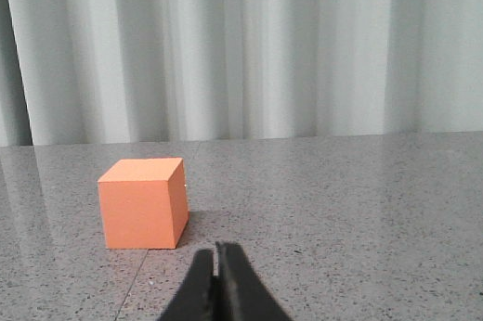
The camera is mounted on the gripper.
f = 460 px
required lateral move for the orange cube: Left.
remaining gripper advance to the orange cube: 243 millimeters.
